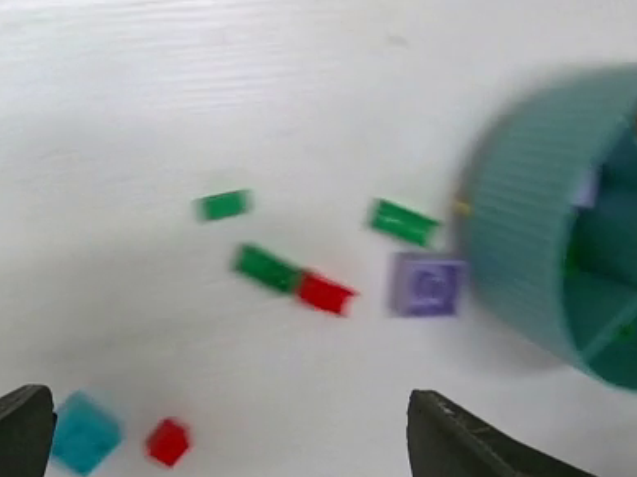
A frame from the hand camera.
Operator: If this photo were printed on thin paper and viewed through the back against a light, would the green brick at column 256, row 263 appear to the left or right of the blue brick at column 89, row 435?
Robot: left
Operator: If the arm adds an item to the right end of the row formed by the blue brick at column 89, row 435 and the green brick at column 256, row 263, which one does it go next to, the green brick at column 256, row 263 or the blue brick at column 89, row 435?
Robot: the green brick
